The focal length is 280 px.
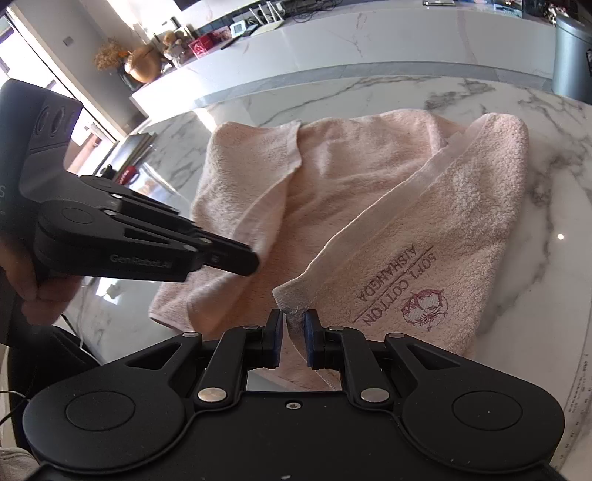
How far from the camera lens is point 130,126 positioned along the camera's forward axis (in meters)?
2.185

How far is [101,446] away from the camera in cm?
3.3

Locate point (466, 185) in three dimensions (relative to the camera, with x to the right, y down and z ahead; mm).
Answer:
(133, -50, 183)

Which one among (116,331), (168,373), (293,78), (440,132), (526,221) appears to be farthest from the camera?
(293,78)

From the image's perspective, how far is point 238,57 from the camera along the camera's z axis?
1353 millimetres

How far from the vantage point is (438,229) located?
0.561ft

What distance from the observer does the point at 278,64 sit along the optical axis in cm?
133.9

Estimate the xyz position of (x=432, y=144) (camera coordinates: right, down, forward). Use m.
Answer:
(0.141, -0.109, 0.246)

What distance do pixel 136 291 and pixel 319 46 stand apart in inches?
56.27

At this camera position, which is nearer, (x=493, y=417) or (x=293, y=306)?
(x=493, y=417)

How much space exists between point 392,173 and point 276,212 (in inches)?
4.71

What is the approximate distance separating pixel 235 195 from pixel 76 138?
3.602m

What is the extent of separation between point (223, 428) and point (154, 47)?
8.291 feet

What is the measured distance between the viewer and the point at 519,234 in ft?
0.621

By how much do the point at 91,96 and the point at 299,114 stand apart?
2613 millimetres

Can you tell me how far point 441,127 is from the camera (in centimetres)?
25.2

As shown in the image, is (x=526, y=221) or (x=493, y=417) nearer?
(x=493, y=417)

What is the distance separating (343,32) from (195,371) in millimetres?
1486

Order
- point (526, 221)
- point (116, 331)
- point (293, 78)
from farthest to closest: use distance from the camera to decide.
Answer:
point (293, 78) > point (116, 331) > point (526, 221)

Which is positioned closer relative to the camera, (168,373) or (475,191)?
(168,373)

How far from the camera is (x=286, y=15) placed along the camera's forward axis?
46.00 inches

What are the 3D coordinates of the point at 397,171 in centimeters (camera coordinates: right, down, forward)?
(10.0, -7.7, 25.2)

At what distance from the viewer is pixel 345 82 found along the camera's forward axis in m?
0.402
